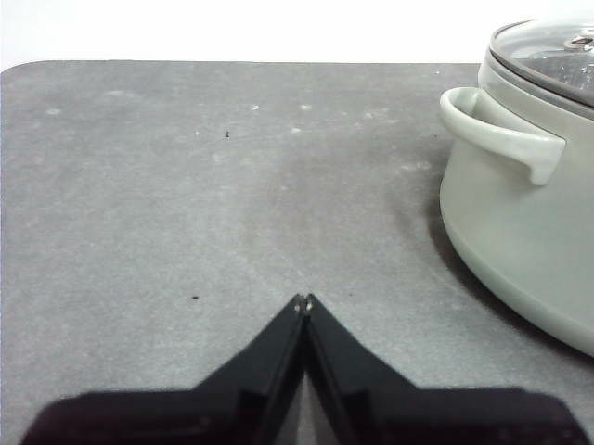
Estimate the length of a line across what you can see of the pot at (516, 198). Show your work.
Actual size ~ 18.9 cm
Edge pixels: (516, 24), (516, 311)
Size in the image = 311 - 24 = 287 px
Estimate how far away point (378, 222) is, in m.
0.342
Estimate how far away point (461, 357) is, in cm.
23.8
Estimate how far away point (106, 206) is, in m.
0.346
